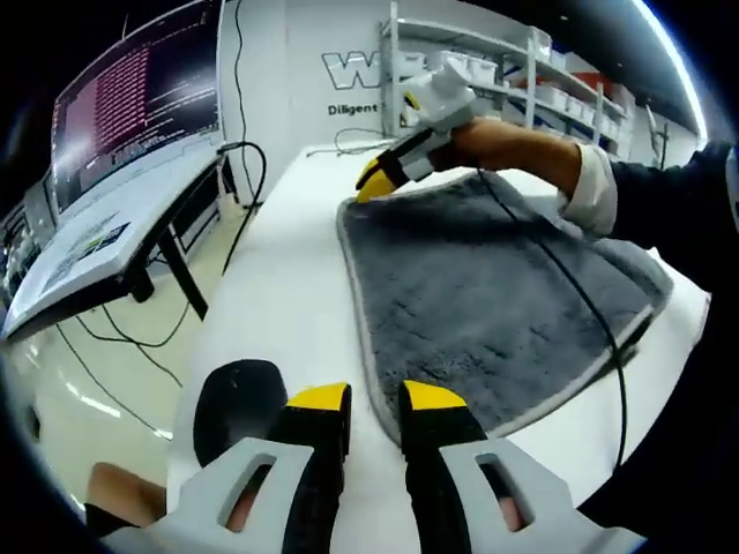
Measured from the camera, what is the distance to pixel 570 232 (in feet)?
0.91

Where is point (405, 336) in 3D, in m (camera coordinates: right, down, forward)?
(0.023, 0.041, 0.169)

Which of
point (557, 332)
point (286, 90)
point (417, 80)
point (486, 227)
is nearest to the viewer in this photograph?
point (557, 332)

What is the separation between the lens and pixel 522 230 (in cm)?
27.1

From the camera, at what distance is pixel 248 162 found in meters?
2.11

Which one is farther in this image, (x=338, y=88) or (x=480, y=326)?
(x=338, y=88)

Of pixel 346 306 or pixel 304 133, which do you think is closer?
pixel 346 306

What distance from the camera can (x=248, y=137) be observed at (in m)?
1.96

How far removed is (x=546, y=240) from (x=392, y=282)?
0.695 feet

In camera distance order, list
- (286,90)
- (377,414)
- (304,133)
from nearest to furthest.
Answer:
(377,414) → (286,90) → (304,133)

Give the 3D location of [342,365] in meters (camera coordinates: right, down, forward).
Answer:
(-0.021, 0.058, 0.155)

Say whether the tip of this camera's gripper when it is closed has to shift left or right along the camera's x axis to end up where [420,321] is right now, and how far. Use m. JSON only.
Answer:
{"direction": "right", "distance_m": 0.038}

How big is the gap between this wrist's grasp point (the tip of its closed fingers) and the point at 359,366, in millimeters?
31

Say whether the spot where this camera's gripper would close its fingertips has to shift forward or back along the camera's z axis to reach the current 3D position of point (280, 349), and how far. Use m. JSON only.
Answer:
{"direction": "forward", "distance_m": 0.040}

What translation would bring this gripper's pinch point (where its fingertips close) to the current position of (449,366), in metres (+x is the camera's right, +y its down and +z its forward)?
(0.052, 0.008, 0.024)

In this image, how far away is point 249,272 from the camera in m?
0.24

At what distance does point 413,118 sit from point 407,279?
96.57 inches

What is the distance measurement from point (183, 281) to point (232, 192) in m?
2.40

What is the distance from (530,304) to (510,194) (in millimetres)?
210

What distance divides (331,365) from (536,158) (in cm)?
30.1

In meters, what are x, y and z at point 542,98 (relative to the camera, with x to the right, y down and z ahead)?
(2.056, -2.185, 1.843)

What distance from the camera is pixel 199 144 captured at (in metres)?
0.20

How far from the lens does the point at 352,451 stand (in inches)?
4.30

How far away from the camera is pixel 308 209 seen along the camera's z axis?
35.7 cm

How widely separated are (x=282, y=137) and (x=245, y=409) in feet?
8.58

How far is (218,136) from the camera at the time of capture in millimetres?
208
